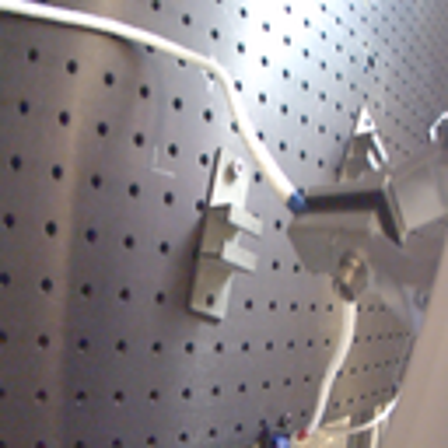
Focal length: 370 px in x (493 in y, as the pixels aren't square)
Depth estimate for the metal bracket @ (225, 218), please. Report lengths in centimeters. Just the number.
23.4
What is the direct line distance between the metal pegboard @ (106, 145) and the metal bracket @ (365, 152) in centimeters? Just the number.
24.1
